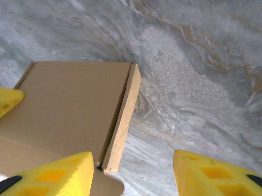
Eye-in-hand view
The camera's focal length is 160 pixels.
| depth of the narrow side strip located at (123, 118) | 20.1 cm |
